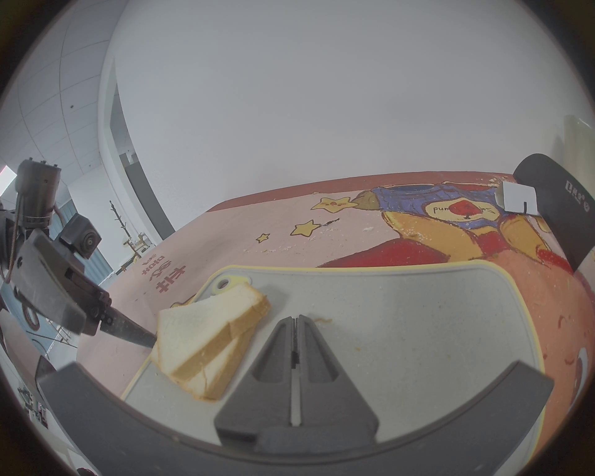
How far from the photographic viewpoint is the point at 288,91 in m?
0.284

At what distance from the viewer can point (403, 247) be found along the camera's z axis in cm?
12.1

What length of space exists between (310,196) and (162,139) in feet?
2.828

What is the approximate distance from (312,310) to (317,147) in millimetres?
349

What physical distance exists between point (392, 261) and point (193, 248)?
0.307 m

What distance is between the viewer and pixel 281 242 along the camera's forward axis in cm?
18.9

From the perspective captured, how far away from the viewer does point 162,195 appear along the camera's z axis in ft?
2.959

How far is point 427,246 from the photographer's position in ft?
0.366

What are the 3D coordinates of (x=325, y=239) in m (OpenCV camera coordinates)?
(0.030, 0.002, 0.168)

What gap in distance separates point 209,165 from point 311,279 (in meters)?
0.607

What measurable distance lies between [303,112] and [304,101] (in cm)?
2.4

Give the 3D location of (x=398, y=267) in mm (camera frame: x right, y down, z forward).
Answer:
(73, 22, 104)

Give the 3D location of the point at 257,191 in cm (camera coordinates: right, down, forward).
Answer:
(-12.5, -14.6, 49.2)

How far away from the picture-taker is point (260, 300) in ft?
0.299

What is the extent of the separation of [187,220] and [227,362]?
105.0 cm

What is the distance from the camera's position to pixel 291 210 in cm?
26.8

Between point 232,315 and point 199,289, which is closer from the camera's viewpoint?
point 232,315

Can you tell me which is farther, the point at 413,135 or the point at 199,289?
the point at 413,135

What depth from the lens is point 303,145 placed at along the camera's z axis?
0.348 m

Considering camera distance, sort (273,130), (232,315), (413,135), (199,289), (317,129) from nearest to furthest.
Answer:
(232,315)
(199,289)
(413,135)
(317,129)
(273,130)

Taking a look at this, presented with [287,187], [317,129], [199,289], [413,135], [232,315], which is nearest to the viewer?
[232,315]

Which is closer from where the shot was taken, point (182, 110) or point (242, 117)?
point (242, 117)

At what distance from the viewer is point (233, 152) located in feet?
1.473
